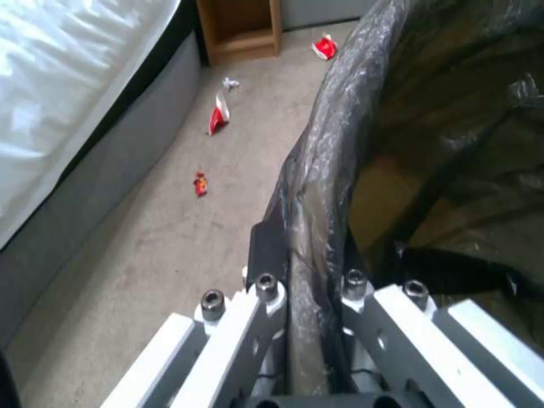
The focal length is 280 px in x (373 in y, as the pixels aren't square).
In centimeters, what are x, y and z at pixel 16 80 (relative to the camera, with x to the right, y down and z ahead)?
(-50.3, -19.1, 54.2)

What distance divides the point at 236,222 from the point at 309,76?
2.497 ft

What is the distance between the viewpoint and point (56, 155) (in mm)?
668

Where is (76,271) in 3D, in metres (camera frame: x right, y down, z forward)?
(-0.528, 0.126, 0.747)

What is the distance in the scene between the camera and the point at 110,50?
0.80 metres

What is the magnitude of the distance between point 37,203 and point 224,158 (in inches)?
21.49

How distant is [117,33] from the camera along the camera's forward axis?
2.675 feet

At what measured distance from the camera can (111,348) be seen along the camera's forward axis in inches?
22.94

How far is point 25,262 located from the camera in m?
0.66

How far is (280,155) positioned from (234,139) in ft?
0.73

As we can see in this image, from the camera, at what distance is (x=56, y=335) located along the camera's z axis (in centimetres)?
63.1

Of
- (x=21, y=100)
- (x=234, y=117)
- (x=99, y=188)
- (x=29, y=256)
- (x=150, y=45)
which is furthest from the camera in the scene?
(x=234, y=117)

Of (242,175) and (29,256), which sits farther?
(242,175)

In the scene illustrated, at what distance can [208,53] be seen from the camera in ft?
5.14

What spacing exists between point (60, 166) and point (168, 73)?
1.852 ft

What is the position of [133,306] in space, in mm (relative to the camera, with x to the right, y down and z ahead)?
(-321, 170, 644)

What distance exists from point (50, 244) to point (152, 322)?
0.35 metres

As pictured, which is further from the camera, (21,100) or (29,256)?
(29,256)

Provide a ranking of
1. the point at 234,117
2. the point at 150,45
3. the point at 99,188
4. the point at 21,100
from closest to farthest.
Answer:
the point at 21,100 < the point at 99,188 < the point at 150,45 < the point at 234,117

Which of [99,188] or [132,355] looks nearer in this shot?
[132,355]

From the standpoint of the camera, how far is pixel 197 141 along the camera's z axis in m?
1.12

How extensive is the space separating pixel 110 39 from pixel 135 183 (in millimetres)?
354

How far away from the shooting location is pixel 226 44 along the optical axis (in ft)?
5.21
